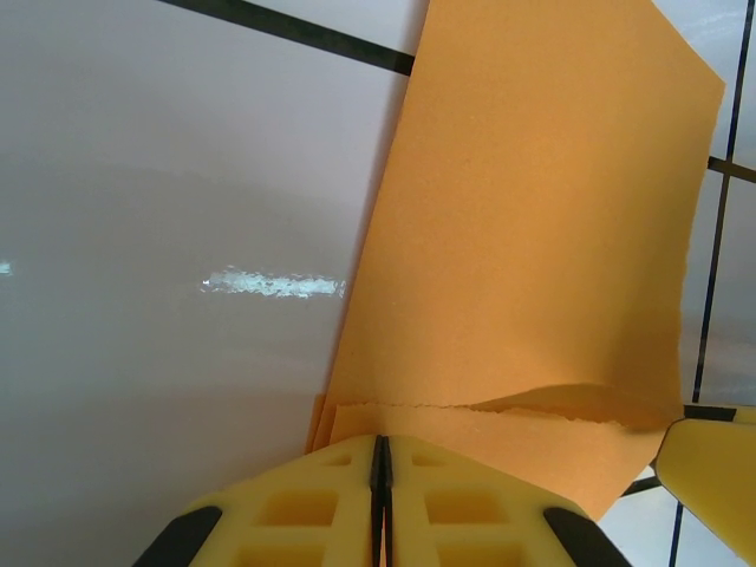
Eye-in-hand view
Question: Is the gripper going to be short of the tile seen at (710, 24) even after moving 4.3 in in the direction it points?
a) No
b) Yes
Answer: a) No

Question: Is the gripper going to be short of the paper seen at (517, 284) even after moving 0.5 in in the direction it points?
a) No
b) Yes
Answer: b) Yes

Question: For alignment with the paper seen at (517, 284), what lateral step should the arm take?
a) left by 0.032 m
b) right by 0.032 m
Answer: b) right by 0.032 m

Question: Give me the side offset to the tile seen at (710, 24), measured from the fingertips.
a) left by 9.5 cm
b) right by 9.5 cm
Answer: b) right by 9.5 cm

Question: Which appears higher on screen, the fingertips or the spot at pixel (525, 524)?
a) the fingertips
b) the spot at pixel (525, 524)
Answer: a) the fingertips

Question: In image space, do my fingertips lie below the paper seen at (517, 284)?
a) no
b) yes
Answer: b) yes

